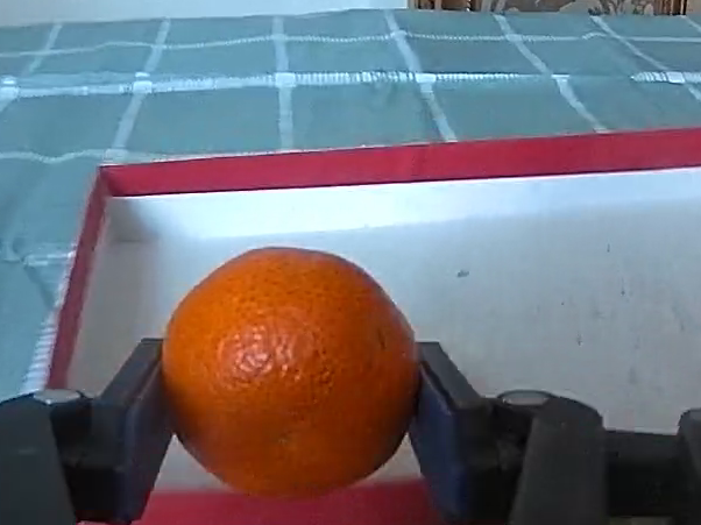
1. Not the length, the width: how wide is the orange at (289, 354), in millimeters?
The width across the orange at (289, 354) works out to 40 mm.
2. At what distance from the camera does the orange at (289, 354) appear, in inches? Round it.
The orange at (289, 354) has a depth from the camera of 5 in.
